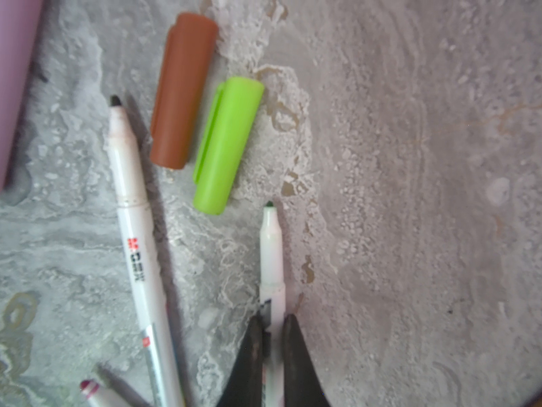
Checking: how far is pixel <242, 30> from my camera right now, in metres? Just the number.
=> 0.073
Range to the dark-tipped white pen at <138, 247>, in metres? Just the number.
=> 0.077
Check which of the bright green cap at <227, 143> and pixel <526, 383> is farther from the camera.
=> pixel <526, 383>
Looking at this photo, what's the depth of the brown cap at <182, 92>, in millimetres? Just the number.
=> 68
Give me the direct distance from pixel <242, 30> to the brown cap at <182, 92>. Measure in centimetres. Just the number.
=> 2.8
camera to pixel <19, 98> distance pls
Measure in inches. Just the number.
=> 2.8
